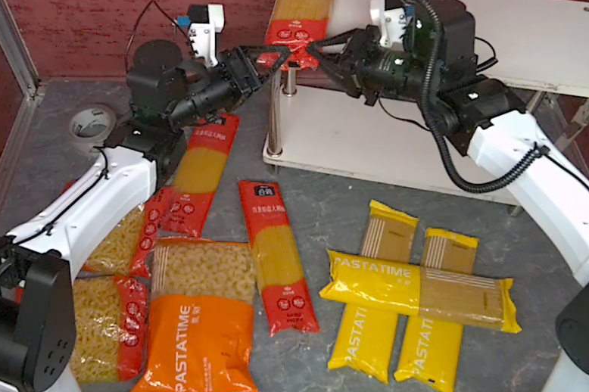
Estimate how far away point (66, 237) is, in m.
0.498
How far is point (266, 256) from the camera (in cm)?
92.6
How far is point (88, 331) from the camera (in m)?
0.844
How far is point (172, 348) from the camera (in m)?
0.828
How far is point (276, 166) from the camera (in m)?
1.049
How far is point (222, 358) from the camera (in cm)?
80.7
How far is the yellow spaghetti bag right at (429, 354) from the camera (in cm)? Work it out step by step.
Actual span ≈ 9.8 cm
Opposite edges: (398, 349), (460, 358)
Span in pixels = √((460 - 398)² + (358 - 349)²) = 63 px
Focal length ≈ 550 px
Depth = focal length · actual span / span in pixels = 550 · 9.8 / 63 = 85.6 cm
